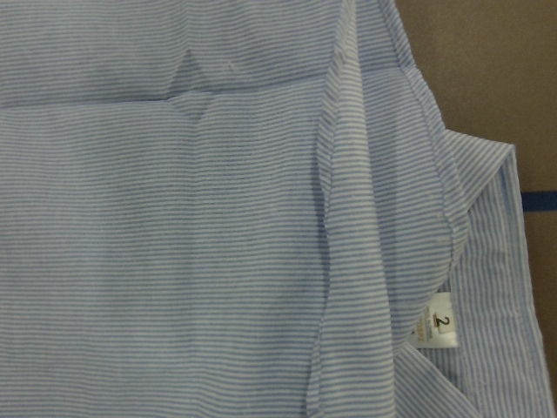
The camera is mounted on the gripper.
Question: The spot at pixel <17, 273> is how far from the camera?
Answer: about 22.7 cm

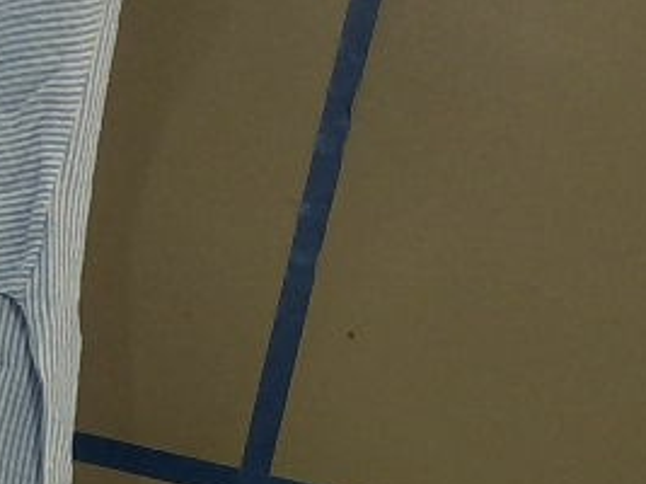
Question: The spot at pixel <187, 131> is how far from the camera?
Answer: about 37.4 cm

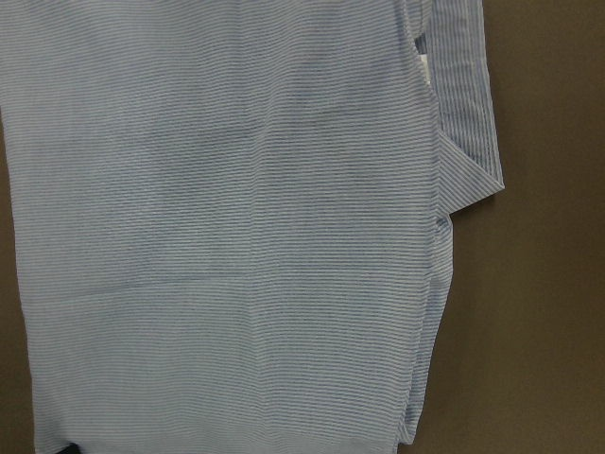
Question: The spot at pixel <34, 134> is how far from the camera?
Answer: about 36.9 cm

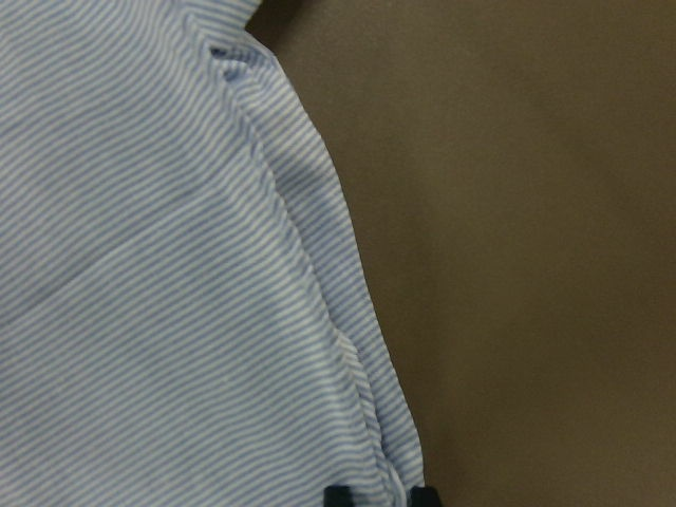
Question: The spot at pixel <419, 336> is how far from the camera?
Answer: about 15.3 cm

